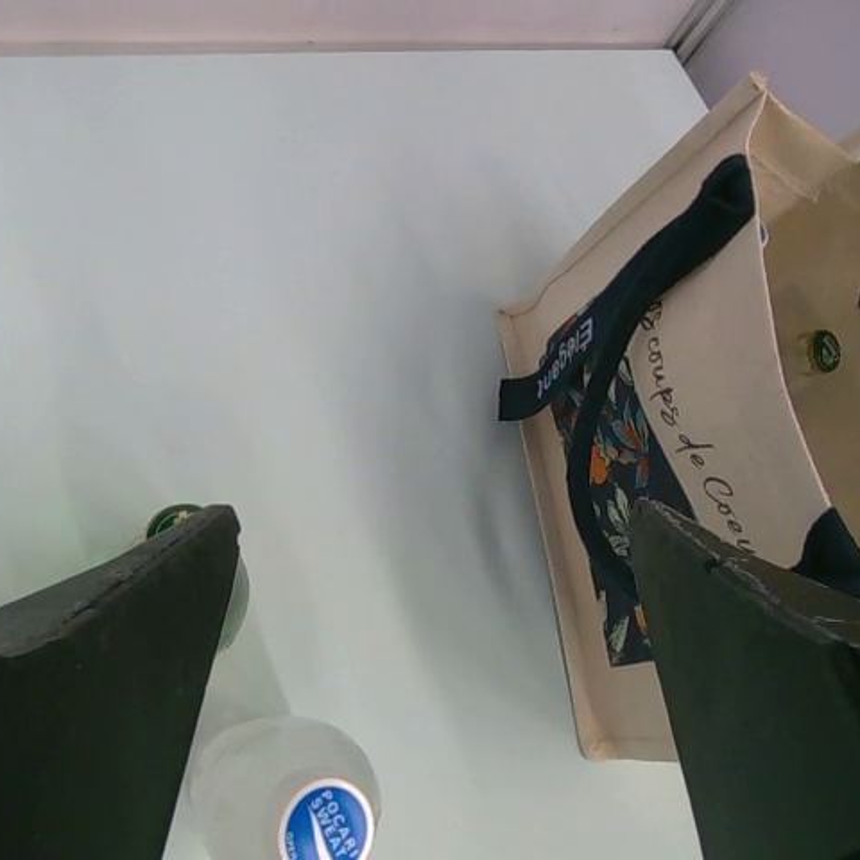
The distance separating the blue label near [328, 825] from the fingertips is 123mm.
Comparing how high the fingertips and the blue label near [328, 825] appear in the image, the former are higher.
